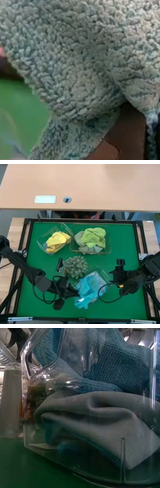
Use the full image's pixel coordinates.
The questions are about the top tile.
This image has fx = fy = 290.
Checking the surface at column 28, row 102 against the light blue towel at column 94, row 1, the one with less depth is the light blue towel at column 94, row 1.
The segment joining the light blue towel at column 94, row 1 and the surface at column 149, row 32 has a length of 0.8 inches.
Looking through the camera, the surface at column 75, row 29 is about 3.8 inches away.
The surface at column 89, row 29 is at a depth of 3.8 inches.
